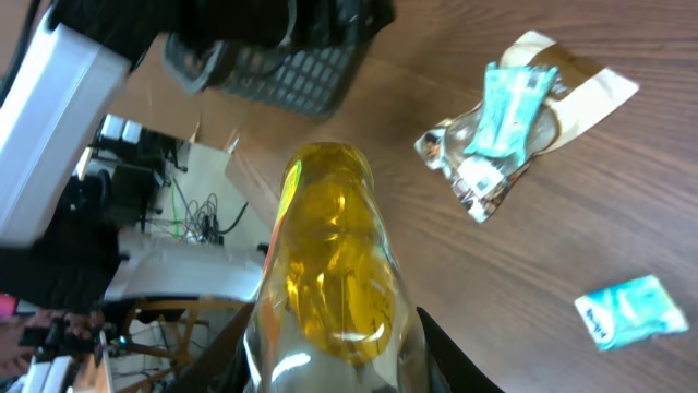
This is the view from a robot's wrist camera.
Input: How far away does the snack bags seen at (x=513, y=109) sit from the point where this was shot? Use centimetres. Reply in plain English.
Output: From the lens, the snack bags seen at (x=513, y=109) is about 41.7 centimetres away.
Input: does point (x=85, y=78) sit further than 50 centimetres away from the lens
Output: no
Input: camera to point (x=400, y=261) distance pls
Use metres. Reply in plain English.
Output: Measured from the camera, point (x=400, y=261) is 0.551 metres away.
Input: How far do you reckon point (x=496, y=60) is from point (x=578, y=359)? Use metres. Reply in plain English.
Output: A straight line from point (x=496, y=60) to point (x=578, y=359) would be 0.389 metres long.
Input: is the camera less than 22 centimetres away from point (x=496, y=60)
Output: no
